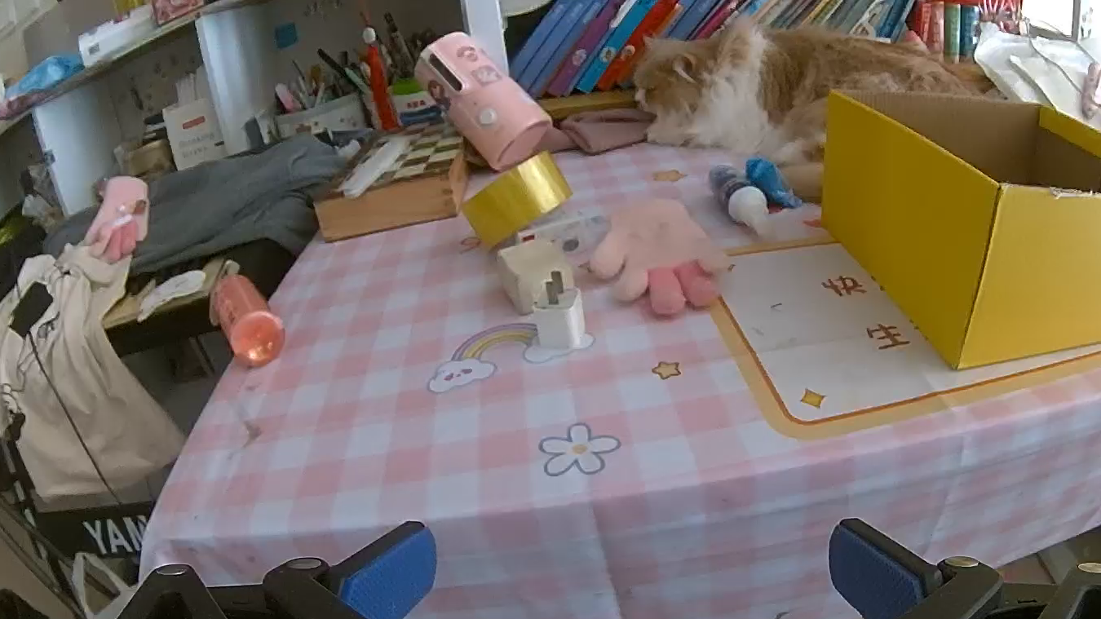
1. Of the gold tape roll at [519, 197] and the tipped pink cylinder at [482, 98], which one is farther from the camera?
the tipped pink cylinder
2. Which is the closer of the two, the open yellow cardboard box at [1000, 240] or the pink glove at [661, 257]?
the open yellow cardboard box
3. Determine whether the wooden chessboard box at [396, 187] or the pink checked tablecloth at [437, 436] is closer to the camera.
the pink checked tablecloth
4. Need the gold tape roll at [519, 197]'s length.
around 8.3 centimeters
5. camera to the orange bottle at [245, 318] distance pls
around 36.8 centimeters
